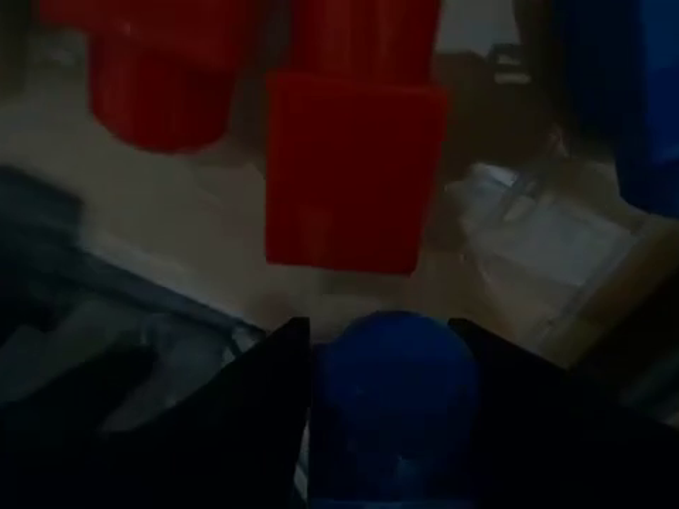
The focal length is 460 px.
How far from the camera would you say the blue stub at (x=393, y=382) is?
Around 79 mm.
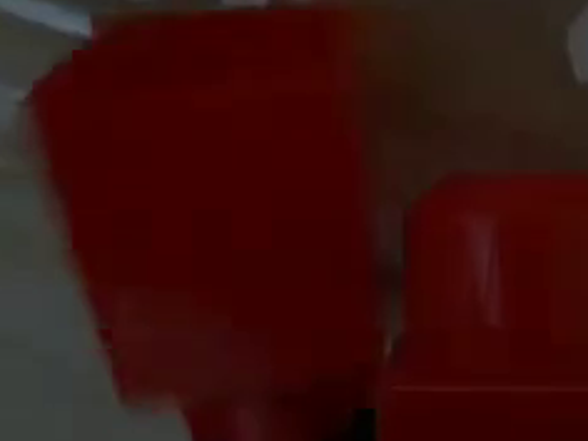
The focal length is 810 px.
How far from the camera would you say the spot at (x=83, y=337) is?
Around 144 mm.
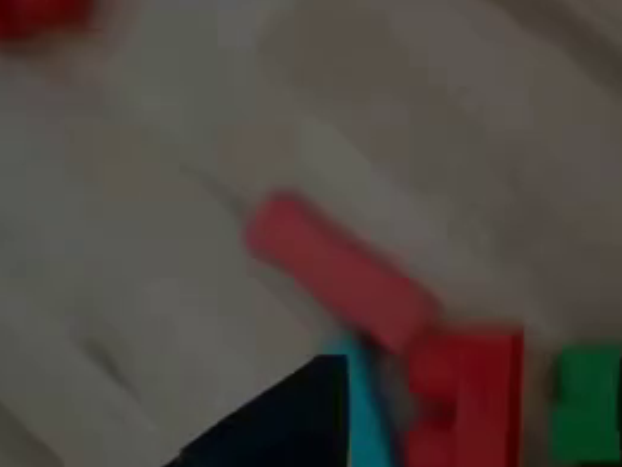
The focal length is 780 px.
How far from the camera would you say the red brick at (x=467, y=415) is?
Around 266 mm.
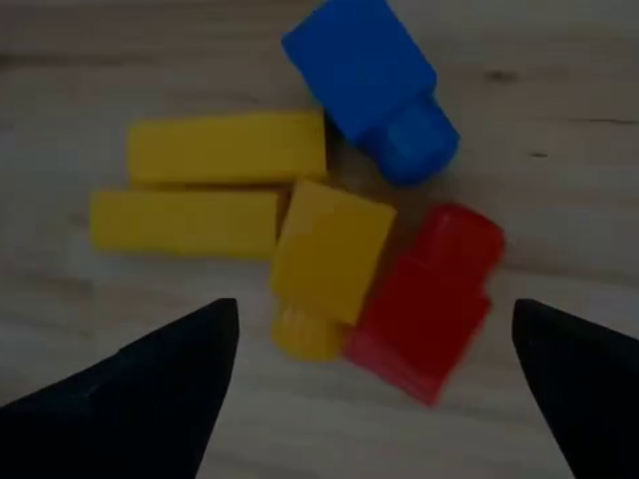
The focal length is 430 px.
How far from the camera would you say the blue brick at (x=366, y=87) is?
Around 126 mm.
